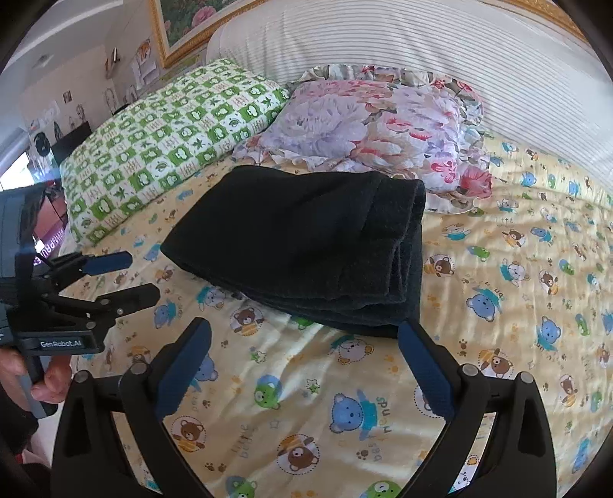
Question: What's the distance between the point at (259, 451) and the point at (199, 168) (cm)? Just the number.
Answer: 48.9

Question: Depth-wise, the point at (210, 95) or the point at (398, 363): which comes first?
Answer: point at (398, 363)

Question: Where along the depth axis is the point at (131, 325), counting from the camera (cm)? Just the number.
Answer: 19.6

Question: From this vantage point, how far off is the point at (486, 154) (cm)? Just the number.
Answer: 27.3

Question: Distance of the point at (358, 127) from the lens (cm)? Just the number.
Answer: 31.5

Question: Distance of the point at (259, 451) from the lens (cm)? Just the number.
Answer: 11.8

